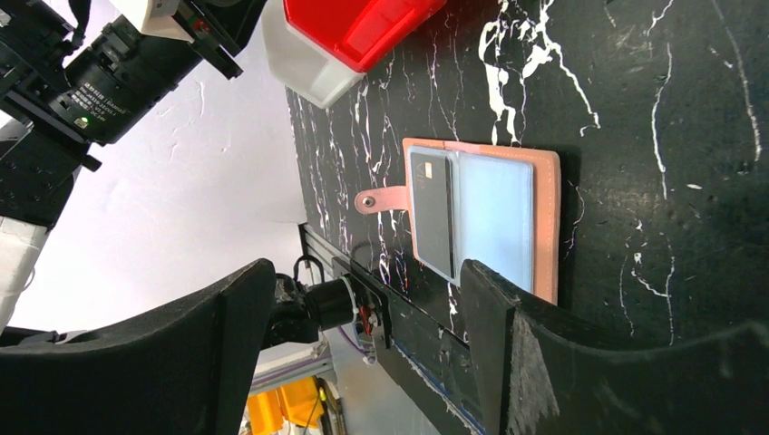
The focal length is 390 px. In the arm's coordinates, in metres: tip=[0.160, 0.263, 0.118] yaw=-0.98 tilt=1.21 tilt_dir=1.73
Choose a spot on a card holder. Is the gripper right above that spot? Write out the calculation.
Card holder: pixel (505, 178)
Spot straight below the gripper: (557, 222)
Gap right in the image ≈ -0.038 m
Gap up in the image ≈ 0.008 m
Image right, in the arm's axes = (cos(yaw), sin(yaw)) = (cos(-0.98), sin(-0.98)) = (0.557, -0.830)
Image up, in the arm's axes = (-sin(yaw), cos(yaw)) = (0.830, 0.557)
Move = gap right * image right + gap up * image up = -0.038 * (0.557, -0.830) + 0.008 * (0.830, 0.557) = (-0.015, 0.036) m
Goal = tip + move = (0.160, 0.263) + (-0.015, 0.036) = (0.145, 0.299) m
Length of the move = sqrt((-0.015)^2 + 0.036^2) = 0.039 m
Lined up (within 0.02 m)? 0.039 >= 0.02, so no
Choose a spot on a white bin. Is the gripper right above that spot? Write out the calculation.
White bin: pixel (311, 72)
Spot straight below the gripper: (557, 222)
Gap right in the image ≈ -0.286 m
Gap up in the image ≈ 0.039 m
Image right, in the arm's axes = (cos(yaw), sin(yaw)) = (cos(-0.98), sin(-0.98)) = (0.557, -0.830)
Image up, in the arm's axes = (-sin(yaw), cos(yaw)) = (0.830, 0.557)
Move = gap right * image right + gap up * image up = -0.286 * (0.557, -0.830) + 0.039 * (0.830, 0.557) = (-0.127, 0.259) m
Goal = tip + move = (0.160, 0.263) + (-0.127, 0.259) = (0.033, 0.522) m
Length of the move = sqrt((-0.127)^2 + 0.259^2) = 0.288 m
Lined up (within 0.02 m)? 0.288 >= 0.02, so no
